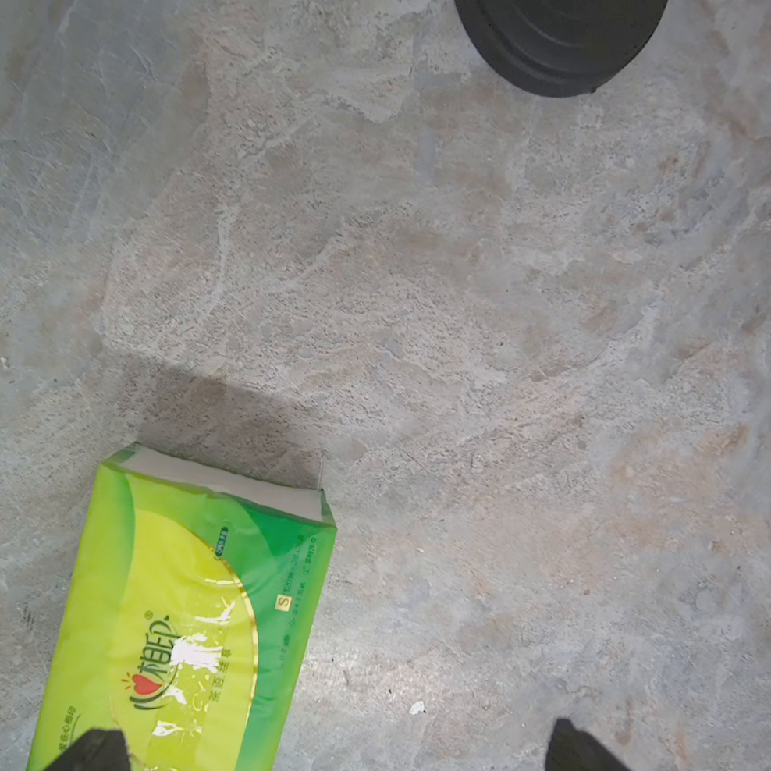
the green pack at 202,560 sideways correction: 5 centimetres to the left.
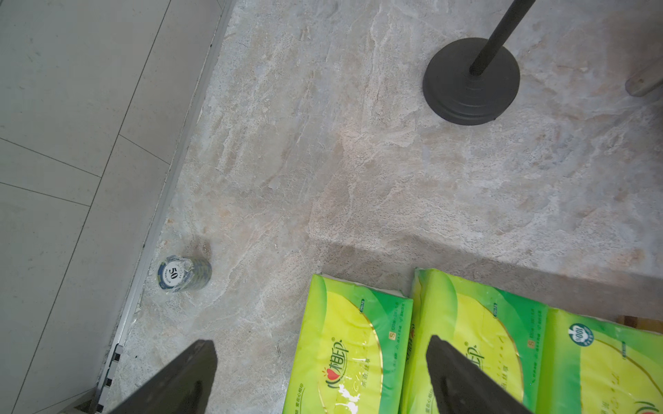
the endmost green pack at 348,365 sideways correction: 2 centimetres to the right.
